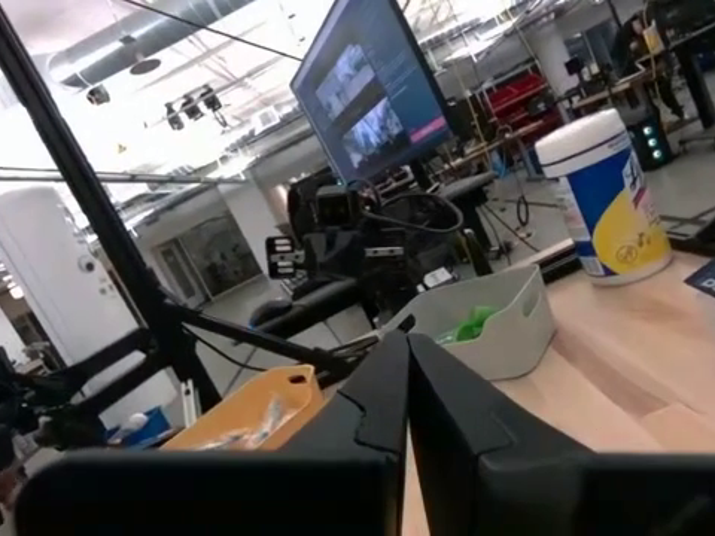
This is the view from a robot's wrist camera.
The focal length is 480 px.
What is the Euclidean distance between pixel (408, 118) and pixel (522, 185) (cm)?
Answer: 424.6cm
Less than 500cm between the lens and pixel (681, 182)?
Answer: Yes
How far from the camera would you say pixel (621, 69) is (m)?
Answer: 4.234m
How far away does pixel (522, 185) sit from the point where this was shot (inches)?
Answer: 198.4in
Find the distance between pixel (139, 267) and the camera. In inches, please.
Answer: 29.5in
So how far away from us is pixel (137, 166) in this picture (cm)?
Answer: 501.1cm
